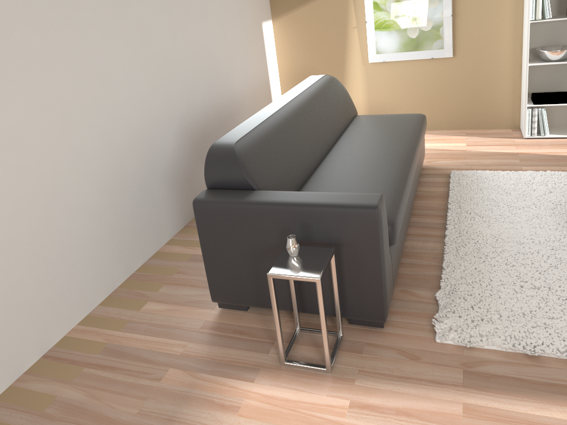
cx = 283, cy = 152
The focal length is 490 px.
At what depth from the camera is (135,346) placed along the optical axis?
2384mm

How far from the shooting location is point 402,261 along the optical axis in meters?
2.80

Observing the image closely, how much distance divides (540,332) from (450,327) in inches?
14.4

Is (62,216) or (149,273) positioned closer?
(62,216)

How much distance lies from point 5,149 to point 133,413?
1.28 metres

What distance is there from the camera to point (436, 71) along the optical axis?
4839 millimetres

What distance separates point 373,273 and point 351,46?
10.9 feet

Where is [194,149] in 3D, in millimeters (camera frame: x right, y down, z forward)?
(-686, -20, 3739)

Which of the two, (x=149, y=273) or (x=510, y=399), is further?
(x=149, y=273)

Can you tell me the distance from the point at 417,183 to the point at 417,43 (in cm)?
186

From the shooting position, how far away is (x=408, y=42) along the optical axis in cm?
481

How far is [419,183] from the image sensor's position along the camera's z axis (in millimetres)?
3816

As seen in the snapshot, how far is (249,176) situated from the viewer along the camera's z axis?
2.40 metres

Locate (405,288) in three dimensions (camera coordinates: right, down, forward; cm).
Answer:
(64, 72, 256)

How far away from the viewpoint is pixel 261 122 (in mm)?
2846

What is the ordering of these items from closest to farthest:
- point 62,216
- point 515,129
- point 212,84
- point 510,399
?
point 510,399 → point 62,216 → point 212,84 → point 515,129

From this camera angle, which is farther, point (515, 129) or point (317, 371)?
point (515, 129)

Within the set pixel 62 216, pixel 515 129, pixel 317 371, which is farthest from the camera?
pixel 515 129

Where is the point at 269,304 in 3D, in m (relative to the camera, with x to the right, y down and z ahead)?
(-0.07, 0.75, 2.41)

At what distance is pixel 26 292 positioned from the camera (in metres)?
2.32

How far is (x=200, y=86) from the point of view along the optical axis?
3.83 metres

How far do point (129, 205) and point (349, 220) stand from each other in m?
1.54

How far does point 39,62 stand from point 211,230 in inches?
46.6
